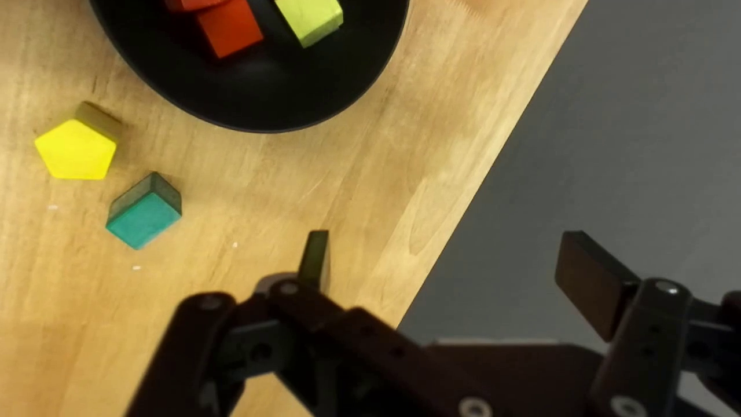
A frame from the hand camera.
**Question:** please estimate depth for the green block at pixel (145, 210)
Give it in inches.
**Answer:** approx. 11.2 in

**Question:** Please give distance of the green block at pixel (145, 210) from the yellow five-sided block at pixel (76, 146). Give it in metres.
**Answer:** approx. 0.056 m

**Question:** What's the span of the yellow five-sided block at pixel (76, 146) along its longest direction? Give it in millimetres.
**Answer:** approx. 52 mm

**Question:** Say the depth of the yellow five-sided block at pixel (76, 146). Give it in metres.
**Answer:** approx. 0.248 m

